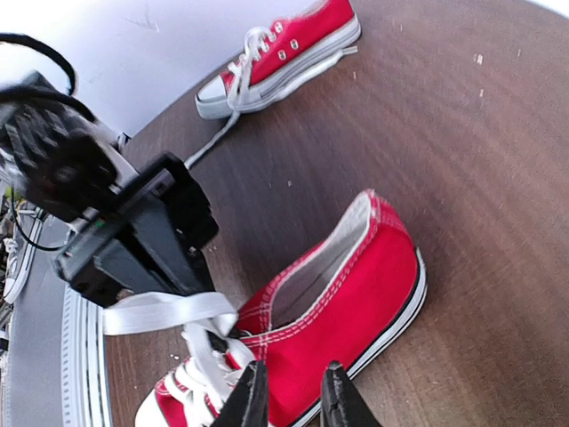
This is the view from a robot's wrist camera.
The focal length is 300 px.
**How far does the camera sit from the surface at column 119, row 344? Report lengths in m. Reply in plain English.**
About 0.284 m.

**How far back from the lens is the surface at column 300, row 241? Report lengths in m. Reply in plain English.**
Around 0.240 m.

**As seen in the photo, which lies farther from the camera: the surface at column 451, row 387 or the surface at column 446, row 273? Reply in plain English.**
That's the surface at column 446, row 273.

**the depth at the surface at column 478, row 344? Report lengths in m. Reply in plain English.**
It's roughly 0.143 m from the lens.

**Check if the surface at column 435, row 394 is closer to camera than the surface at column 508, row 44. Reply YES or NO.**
YES

